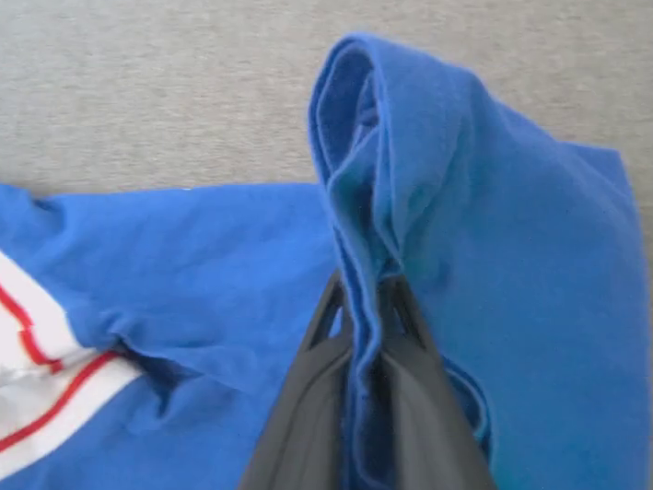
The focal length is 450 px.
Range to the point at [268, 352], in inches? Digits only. 6.6
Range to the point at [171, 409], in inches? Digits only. 6.8
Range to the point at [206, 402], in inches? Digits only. 6.7
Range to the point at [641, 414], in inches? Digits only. 5.1
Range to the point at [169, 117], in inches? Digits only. 9.1
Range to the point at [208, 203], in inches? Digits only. 7.6
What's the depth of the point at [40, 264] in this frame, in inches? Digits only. 7.8
